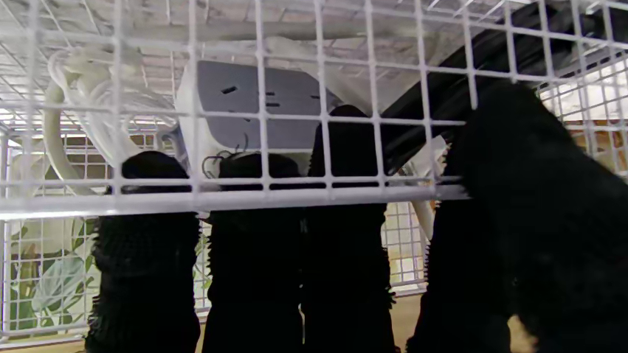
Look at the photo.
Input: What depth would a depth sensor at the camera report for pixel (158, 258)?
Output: 3.9 in from the camera.
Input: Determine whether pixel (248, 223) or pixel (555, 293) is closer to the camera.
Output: Pixel (555, 293) sits closer.
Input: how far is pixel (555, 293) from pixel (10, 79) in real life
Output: Approximately 12.6 in.
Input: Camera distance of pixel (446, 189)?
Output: Around 3.7 in.
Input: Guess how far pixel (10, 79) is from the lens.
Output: 10.5 in.
